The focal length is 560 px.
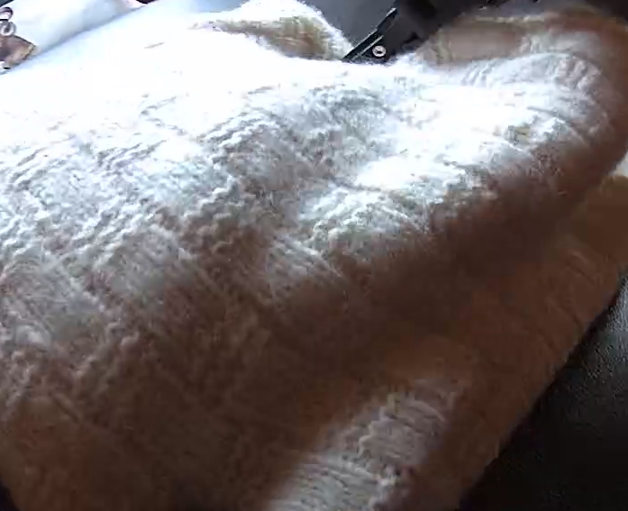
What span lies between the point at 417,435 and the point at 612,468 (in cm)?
9.6

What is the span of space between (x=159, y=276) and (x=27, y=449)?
50mm

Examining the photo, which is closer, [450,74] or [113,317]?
[113,317]

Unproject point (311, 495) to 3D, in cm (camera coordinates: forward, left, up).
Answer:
(10.5, 0.1, -4.8)

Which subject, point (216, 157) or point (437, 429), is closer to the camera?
point (437, 429)

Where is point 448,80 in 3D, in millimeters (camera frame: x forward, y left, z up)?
(166, -41, 56)

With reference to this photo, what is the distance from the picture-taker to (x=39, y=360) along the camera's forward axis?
11.1 centimetres

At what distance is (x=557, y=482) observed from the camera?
154mm

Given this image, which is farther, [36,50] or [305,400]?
[36,50]

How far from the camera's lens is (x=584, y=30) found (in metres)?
0.154

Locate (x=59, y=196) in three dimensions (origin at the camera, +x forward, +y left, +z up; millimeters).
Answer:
(133, 64, 18)

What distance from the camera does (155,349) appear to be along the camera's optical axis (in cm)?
11.1

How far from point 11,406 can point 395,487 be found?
0.287ft

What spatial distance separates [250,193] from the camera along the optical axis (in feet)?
0.417

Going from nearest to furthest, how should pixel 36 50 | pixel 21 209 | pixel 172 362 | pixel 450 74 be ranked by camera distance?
pixel 172 362
pixel 21 209
pixel 450 74
pixel 36 50

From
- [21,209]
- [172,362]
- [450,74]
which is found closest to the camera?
[172,362]

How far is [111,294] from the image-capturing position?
115 millimetres

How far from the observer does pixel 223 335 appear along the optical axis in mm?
114

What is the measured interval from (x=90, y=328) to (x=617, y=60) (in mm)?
164

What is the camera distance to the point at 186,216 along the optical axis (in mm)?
122

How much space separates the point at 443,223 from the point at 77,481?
10.0cm

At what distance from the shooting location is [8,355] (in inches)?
4.48

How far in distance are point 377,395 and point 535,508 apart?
0.257 feet
